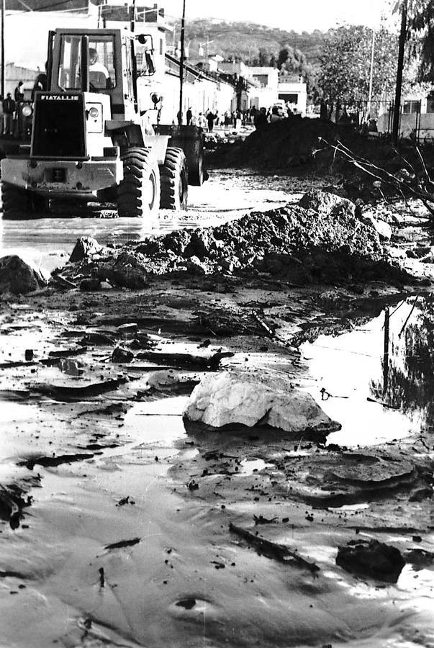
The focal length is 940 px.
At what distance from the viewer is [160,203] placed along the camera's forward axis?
18766 millimetres

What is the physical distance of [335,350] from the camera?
808 centimetres

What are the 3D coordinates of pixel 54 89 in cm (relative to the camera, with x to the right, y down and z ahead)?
(-291, -419, 1672)

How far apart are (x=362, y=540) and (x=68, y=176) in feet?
42.3

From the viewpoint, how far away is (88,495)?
174 inches

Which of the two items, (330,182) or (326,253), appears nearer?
(326,253)

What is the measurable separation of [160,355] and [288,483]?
2810 mm

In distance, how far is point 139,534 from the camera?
401 cm

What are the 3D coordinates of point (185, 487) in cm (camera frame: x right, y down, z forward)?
(-15, 80, 458)

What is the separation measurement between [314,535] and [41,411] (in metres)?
2.30

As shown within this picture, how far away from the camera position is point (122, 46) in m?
16.3

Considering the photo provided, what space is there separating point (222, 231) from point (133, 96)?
5849mm

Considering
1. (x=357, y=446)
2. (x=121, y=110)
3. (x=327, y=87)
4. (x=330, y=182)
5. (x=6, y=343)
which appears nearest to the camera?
(x=357, y=446)

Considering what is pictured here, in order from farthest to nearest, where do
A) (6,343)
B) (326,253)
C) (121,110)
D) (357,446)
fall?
(121,110) > (326,253) > (6,343) > (357,446)

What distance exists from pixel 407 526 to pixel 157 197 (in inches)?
553

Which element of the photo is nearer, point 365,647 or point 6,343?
point 365,647

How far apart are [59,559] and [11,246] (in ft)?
34.0

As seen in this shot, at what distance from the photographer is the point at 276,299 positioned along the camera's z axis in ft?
33.6

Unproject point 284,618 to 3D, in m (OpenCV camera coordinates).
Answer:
(0.24, 1.06, 3.37)

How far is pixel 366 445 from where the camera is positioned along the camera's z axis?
17.6 ft

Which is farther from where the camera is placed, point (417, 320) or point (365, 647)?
point (417, 320)

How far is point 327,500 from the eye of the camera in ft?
14.7

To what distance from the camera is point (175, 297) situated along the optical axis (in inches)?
384
